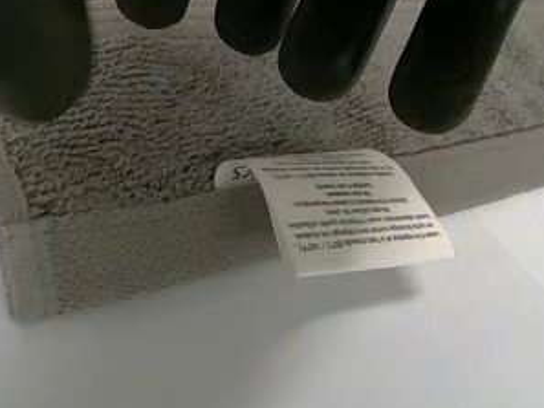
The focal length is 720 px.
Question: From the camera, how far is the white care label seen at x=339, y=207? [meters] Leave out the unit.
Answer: 0.163

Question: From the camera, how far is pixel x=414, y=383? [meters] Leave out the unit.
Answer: 0.172

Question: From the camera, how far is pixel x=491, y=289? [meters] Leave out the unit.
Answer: 0.201

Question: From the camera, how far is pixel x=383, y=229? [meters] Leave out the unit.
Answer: 0.164

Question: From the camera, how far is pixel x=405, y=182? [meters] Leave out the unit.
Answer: 0.178

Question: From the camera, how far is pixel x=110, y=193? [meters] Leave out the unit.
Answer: 0.164

